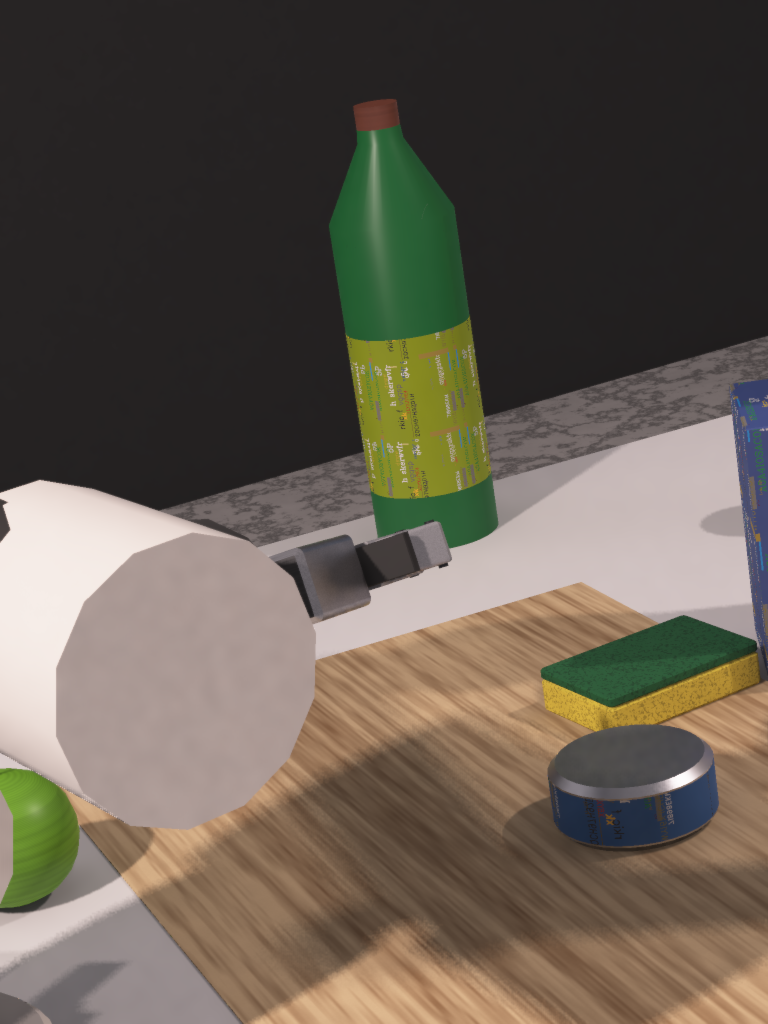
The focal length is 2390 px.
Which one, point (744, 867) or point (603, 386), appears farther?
point (603, 386)

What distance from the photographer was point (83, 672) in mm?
827

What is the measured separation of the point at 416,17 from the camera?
4.208 m

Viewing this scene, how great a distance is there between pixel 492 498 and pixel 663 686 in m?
0.397

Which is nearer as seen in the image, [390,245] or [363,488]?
[390,245]

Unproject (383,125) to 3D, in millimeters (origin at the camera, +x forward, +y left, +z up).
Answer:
(1623, 0, 263)

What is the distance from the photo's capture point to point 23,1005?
1062 mm

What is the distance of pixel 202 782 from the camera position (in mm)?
863

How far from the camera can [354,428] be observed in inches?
170.14

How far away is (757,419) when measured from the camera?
1324 mm

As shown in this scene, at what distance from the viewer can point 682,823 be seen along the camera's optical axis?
1.189 m

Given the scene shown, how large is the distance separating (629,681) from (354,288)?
16.75 inches

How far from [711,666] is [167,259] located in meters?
2.845

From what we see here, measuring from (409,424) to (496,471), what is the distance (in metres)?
2.453

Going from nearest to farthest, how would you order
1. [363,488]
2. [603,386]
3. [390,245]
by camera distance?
[390,245]
[363,488]
[603,386]

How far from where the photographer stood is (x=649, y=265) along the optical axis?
453.8 cm

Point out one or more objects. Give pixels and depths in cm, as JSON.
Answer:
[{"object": "bottle", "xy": [410, 338], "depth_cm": 163.7}]

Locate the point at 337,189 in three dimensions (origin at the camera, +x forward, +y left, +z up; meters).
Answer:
(4.207, 0.082, 0.569)
